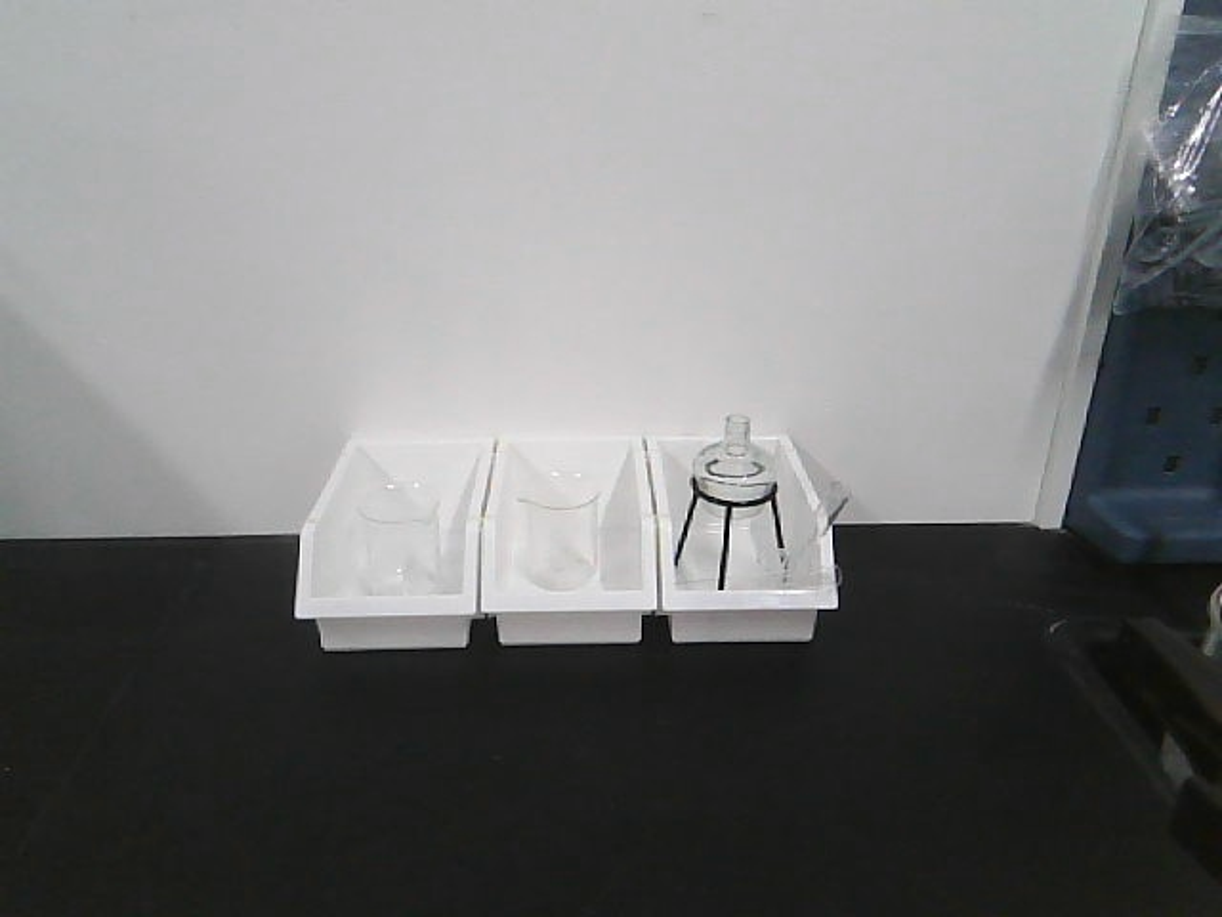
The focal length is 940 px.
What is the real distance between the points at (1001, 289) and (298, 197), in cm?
70.4
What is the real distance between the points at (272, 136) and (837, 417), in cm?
62.4
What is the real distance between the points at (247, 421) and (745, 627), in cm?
55.5
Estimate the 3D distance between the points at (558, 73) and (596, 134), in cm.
6.3
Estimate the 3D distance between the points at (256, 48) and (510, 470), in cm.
46.2
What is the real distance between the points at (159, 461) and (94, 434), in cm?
6.8
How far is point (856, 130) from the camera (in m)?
0.894
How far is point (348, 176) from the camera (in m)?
0.887
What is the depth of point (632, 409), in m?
0.994
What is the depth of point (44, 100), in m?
0.842
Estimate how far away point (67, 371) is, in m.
0.947
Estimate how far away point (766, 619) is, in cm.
83.8
